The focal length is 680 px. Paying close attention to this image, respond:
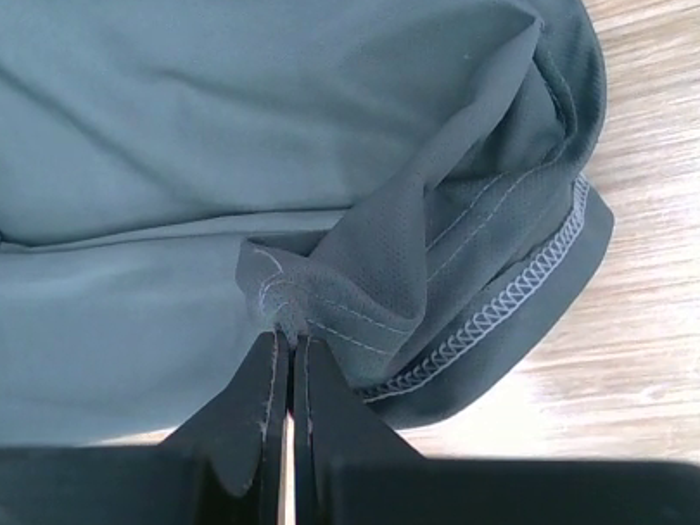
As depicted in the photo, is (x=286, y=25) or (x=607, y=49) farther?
(x=286, y=25)

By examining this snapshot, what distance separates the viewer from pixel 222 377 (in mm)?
285

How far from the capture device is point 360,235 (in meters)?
0.200

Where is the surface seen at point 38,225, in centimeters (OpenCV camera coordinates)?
(-14.1, -1.7, 29.8)

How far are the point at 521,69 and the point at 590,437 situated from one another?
0.428 ft

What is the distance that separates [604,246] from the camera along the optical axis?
0.227 metres

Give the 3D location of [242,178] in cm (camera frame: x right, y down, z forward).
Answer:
(-4.3, -3.3, 26.6)

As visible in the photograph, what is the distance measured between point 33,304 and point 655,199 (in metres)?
0.258

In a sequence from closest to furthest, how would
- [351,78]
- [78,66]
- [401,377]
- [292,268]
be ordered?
[292,268] → [401,377] → [351,78] → [78,66]

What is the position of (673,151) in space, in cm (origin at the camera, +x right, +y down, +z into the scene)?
(10.3, -3.6, 22.4)

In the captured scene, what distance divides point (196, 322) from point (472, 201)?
13.0 centimetres

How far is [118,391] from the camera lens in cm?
30.2

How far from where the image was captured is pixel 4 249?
0.304 metres

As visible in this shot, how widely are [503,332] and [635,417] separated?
0.210 feet

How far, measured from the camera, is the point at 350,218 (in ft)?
0.680

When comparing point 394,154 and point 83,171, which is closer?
point 394,154

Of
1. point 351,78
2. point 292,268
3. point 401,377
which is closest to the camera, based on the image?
point 292,268

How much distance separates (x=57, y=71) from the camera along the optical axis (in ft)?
0.913

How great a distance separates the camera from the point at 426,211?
0.224m

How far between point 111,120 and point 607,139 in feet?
0.626

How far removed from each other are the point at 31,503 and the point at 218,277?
24.6 centimetres

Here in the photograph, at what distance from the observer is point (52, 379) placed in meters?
0.311

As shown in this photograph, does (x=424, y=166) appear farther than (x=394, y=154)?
No
